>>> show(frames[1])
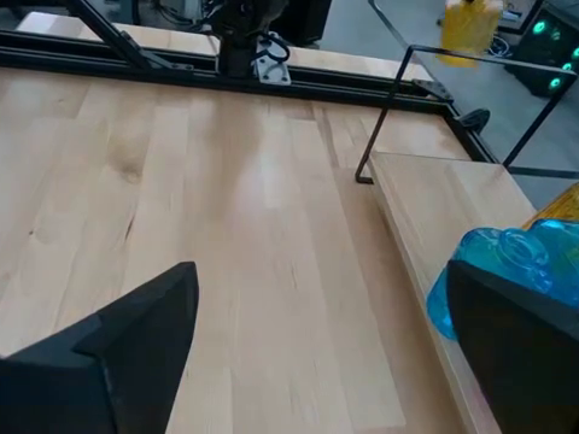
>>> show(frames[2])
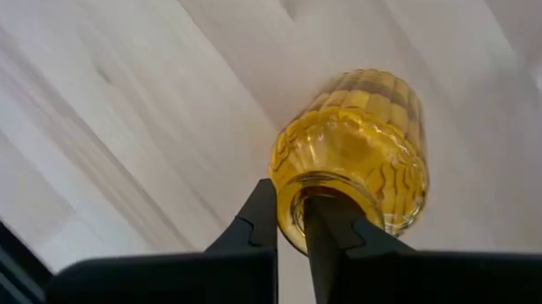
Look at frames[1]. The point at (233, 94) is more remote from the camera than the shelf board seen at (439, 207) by 15.5 cm.
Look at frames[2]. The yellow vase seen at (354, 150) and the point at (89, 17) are 17.3 cm apart.
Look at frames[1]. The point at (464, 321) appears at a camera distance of 9.7 cm.
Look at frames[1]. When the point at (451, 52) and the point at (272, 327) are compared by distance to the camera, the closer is the point at (272, 327).
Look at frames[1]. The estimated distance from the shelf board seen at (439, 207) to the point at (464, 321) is 37.7 cm.
